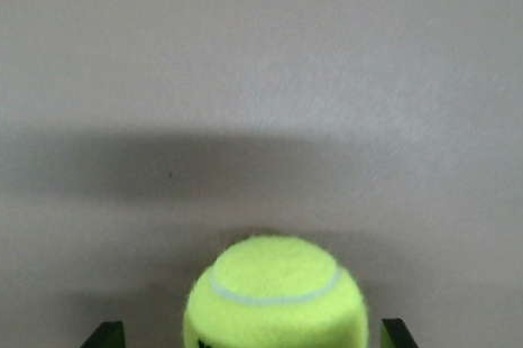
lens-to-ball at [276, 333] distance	13.6 centimetres
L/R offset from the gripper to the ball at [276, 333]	0.9 centimetres right
